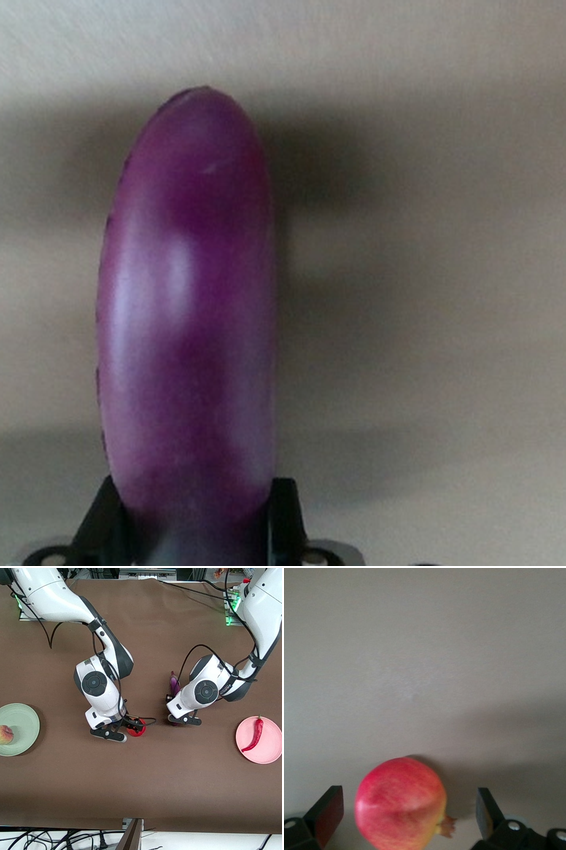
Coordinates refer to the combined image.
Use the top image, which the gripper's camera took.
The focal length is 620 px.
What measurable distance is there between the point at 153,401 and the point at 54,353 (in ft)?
0.143

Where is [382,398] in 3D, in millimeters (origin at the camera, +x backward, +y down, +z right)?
(-175, 32, 28)

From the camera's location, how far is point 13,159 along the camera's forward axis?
0.132 m

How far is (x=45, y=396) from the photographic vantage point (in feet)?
0.502

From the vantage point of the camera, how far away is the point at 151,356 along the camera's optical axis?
117 mm

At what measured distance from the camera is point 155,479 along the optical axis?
12.6cm

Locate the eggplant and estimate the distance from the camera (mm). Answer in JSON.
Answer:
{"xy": [188, 370], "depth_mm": 117}

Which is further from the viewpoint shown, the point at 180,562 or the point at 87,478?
the point at 87,478

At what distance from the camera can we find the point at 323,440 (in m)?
0.177

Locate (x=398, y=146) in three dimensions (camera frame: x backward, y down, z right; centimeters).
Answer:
(-15.0, -3.3, 2.7)

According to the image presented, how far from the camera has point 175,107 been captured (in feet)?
0.391

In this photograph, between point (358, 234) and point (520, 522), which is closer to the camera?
point (358, 234)

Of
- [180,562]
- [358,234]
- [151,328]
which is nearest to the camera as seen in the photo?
[151,328]

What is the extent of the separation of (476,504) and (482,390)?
4.2 centimetres

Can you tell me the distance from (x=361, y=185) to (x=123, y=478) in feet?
0.287

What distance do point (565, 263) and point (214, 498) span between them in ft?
0.370

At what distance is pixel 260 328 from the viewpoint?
12.5cm

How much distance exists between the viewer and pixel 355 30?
5.44 inches
